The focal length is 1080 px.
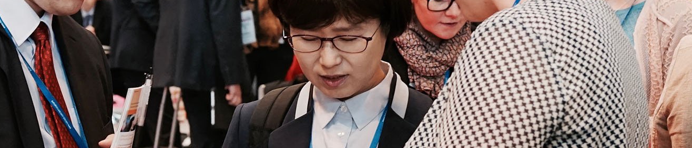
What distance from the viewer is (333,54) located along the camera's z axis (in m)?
1.86

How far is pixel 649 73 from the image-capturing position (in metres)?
2.45

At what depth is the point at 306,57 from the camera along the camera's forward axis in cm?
190

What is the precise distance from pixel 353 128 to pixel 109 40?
5.84 m

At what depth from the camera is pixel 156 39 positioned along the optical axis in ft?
17.9

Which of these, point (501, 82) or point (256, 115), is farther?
point (256, 115)

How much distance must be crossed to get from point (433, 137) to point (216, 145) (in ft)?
12.9

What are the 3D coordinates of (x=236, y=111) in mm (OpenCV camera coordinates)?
(-205, 71, 2026)

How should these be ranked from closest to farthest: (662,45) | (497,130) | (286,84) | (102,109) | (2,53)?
(497,130), (2,53), (102,109), (662,45), (286,84)

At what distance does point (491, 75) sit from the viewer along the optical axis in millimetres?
1254

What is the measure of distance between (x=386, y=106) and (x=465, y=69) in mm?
649

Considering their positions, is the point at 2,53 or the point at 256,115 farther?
the point at 256,115

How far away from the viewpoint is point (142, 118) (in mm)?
1602

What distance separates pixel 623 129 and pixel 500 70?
183 mm

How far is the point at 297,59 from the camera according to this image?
1968 millimetres

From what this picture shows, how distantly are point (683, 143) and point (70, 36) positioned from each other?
3.66ft

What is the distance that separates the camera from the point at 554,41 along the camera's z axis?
1.25 metres

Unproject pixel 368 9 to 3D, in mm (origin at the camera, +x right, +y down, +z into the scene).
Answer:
(39, -113, 1885)

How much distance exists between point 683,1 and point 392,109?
36.0 inches

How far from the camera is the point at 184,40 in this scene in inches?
207

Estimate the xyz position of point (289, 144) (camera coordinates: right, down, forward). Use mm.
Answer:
(-100, 124, 1901)

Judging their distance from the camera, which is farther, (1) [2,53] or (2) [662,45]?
(2) [662,45]

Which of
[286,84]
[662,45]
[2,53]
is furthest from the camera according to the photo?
[286,84]
